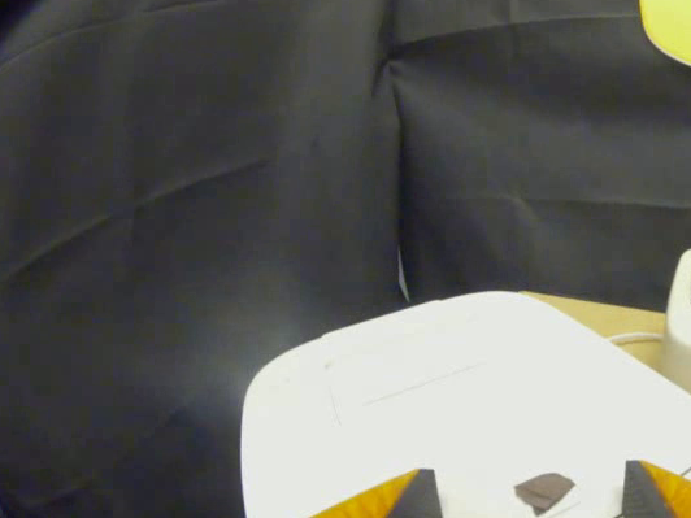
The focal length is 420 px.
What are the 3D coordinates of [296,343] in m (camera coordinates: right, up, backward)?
(-0.110, -0.192, -0.861)

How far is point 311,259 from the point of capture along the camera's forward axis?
858 millimetres

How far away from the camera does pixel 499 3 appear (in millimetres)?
639

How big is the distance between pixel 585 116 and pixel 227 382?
33.97 inches

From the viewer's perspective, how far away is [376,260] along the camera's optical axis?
94.2 cm

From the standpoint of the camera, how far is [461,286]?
2.894 feet

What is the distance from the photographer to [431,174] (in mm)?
858

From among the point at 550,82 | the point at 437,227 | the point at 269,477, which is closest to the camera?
the point at 269,477

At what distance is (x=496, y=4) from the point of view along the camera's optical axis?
2.112 feet

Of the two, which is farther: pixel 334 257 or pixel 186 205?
pixel 334 257

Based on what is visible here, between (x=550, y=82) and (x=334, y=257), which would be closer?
(x=550, y=82)

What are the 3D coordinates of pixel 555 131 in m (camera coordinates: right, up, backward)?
(0.344, 0.266, -0.631)

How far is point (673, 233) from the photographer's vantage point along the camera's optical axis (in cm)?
51.6

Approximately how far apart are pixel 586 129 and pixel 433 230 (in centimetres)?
41.3

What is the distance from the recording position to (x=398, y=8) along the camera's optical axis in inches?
31.90

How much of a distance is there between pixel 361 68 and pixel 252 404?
2.637ft

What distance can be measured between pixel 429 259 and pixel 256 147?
1.552 ft

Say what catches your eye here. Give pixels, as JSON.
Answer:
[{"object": "rice cooker", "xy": [503, 475]}]
